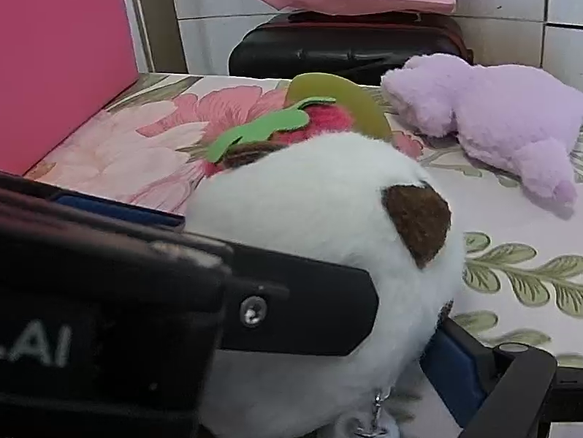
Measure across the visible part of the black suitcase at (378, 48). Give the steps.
True span ≈ 35.7 cm
Edges: (236, 47), (469, 50)
Span in the image = √((469 - 236)² + (50 - 47)²) = 233 px
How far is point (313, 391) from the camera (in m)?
0.111
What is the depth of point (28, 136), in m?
0.281
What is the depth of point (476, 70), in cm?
26.0
